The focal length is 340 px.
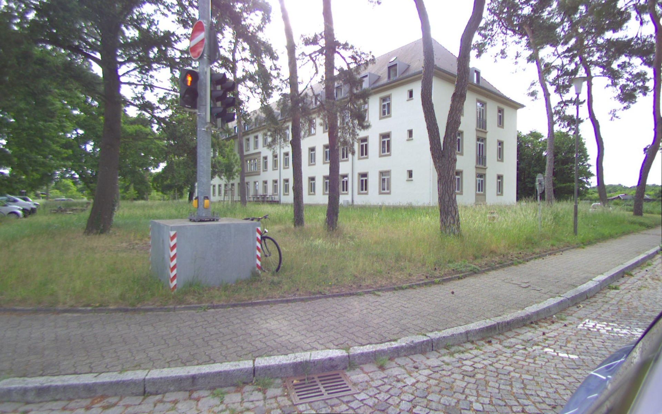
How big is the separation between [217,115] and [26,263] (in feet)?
14.7

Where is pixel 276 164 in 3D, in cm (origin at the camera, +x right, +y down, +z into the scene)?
(-717, -533, 4887)

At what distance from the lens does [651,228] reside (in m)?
17.4

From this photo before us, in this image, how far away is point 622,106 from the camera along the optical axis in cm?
2798

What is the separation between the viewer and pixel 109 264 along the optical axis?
20.1 ft

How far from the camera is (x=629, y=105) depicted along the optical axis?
89.0ft

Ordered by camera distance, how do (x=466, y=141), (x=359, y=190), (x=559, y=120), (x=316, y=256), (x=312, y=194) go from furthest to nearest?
1. (x=312, y=194)
2. (x=359, y=190)
3. (x=466, y=141)
4. (x=559, y=120)
5. (x=316, y=256)

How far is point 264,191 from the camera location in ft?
170

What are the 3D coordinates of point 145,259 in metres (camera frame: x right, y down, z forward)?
(-3.13, 0.93, 5.93)

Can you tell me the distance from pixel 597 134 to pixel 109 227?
1441 inches

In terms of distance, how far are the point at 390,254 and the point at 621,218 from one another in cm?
1567

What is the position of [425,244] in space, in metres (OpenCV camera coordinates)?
(2.34, 0.94, 8.04)

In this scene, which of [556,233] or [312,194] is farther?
[312,194]

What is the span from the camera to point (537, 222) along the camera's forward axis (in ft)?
36.1

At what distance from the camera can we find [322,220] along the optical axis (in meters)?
12.3

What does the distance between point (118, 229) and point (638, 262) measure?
1478 cm

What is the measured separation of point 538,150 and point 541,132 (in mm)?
3885

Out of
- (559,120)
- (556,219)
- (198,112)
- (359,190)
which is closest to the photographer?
(198,112)

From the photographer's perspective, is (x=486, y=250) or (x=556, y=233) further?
(x=556, y=233)

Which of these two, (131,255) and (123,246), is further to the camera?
(123,246)

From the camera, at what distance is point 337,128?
8452mm

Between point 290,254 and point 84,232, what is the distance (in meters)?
7.98

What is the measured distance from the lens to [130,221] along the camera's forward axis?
41.6 feet
